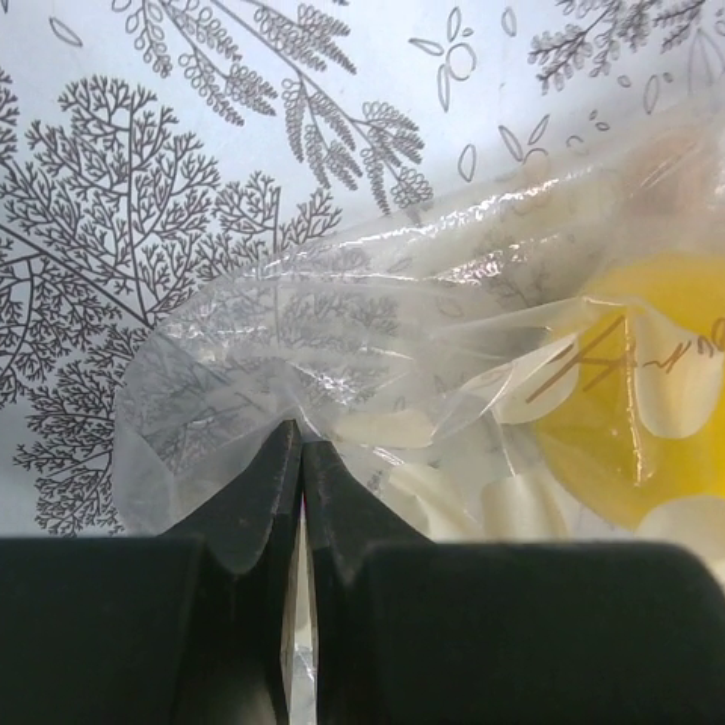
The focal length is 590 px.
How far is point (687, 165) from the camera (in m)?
0.169
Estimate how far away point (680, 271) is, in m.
0.141
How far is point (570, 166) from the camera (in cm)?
16.5
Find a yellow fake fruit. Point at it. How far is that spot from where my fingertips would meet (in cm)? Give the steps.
Where the fingertips would meet: pixel (301, 439), depth ~ 14.9 cm
Yellow fake fruit: pixel (606, 453), depth ~ 14.3 cm
Ahead = object depth - fingertip depth = 14.3 - 14.9 = -0.6 cm
Right of the fingertips ~ 7.4 cm
Down from the fingertips ~ 0.3 cm
Distance = sqrt(ahead**2 + right**2 + down**2) = sqrt((-0.6)**2 + 7.4**2 + 0.3**2) = 7.4 cm
